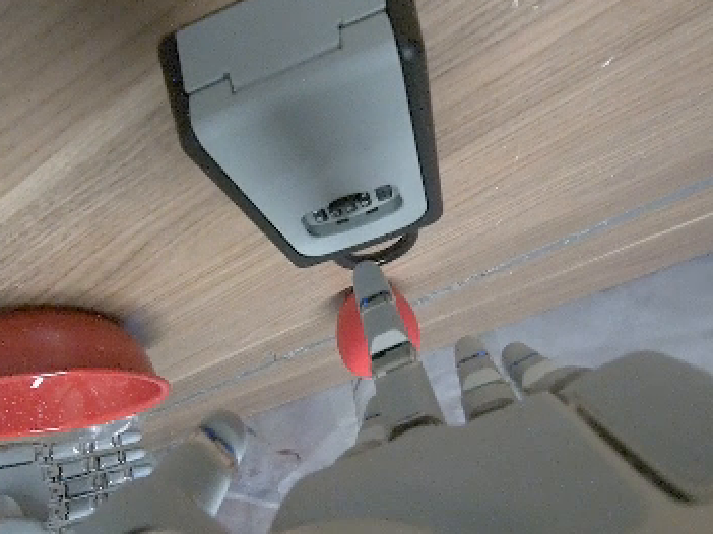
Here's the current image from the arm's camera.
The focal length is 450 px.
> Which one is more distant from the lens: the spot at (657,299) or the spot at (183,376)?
spot at (657,299)
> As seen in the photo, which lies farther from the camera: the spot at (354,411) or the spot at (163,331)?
spot at (354,411)
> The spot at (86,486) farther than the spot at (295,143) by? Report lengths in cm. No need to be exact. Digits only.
33
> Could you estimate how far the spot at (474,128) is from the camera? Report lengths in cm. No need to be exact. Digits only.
25
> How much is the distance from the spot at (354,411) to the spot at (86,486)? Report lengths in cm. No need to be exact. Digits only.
41
